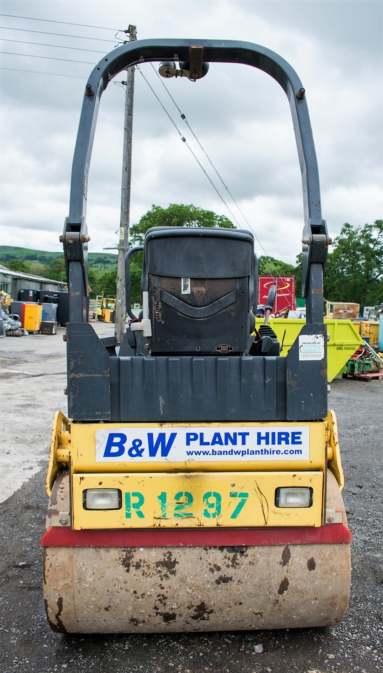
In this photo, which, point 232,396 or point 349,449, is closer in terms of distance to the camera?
point 232,396

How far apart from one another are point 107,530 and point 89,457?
38 cm

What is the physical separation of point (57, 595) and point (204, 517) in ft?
2.58

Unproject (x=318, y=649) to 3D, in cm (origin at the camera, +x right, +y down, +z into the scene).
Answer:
(65, 160, 247)

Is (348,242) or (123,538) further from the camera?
(348,242)

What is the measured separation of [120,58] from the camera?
8.97 feet

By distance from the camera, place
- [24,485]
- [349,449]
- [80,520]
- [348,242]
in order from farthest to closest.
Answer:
[348,242], [349,449], [24,485], [80,520]

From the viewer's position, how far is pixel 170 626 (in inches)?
93.0

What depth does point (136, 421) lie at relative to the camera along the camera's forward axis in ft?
7.54

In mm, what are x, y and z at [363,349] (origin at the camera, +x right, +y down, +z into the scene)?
(4608, 353, 13008)

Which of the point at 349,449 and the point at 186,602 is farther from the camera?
the point at 349,449

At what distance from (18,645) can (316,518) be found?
5.52 ft

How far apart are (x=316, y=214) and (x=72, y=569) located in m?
2.09

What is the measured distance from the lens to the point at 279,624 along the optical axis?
238 centimetres

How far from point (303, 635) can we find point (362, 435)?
15.3 ft

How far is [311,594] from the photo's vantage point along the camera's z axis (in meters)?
2.33

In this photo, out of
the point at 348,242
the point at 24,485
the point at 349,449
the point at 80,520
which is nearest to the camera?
the point at 80,520

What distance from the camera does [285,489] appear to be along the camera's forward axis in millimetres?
2299

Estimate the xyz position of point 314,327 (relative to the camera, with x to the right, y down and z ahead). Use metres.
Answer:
(0.58, -0.04, 2.29)

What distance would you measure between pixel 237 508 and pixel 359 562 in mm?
1654

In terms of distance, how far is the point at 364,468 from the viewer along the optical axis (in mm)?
5441

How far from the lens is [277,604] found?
7.66 ft

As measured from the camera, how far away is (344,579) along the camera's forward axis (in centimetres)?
234
